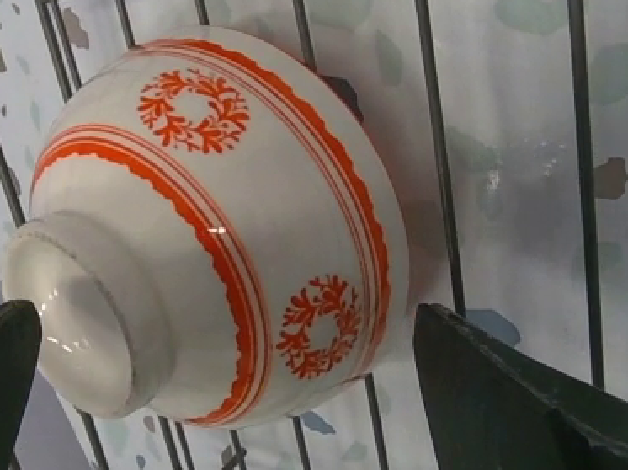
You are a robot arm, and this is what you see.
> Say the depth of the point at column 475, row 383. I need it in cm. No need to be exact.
11 centimetres.
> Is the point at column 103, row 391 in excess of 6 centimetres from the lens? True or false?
True.
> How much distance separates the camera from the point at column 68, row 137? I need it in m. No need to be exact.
0.15 metres.
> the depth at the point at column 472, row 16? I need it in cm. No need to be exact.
15 centimetres.
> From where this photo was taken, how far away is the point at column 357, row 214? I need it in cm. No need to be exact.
15 centimetres.
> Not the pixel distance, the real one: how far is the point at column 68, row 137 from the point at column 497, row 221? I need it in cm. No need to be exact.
11 centimetres.
